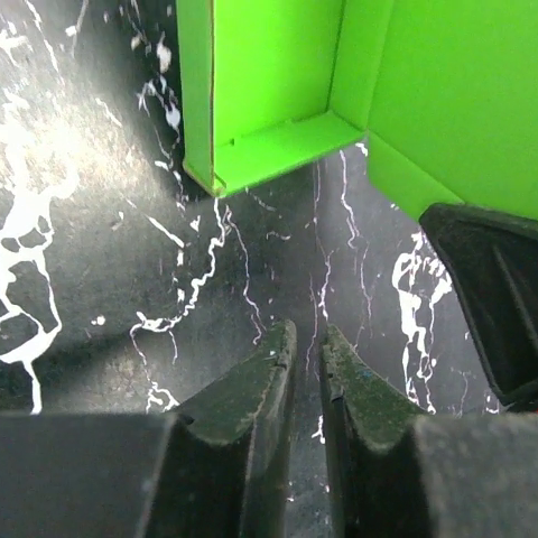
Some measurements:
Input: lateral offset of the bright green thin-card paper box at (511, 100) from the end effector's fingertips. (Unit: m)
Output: 0.06 to the right
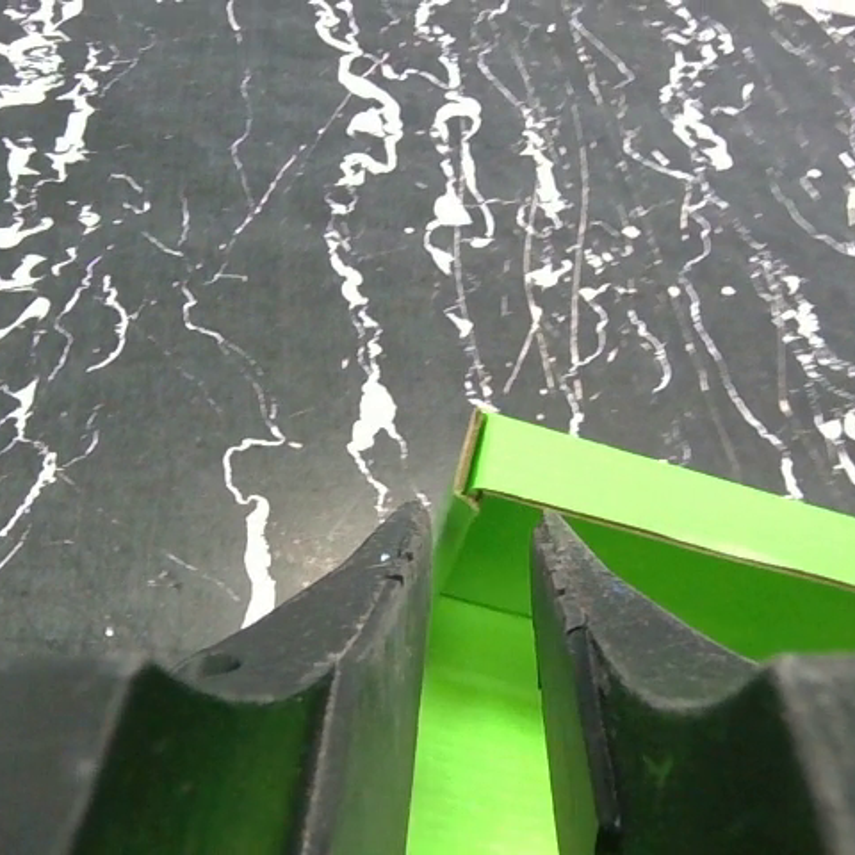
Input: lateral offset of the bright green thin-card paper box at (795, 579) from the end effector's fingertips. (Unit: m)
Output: 0.06 to the right
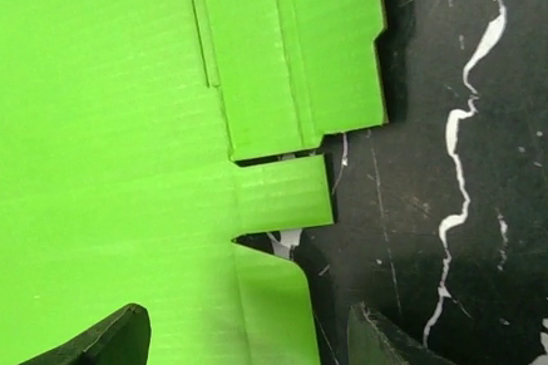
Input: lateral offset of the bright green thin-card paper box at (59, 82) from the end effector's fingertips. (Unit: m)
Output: 0.06 to the left
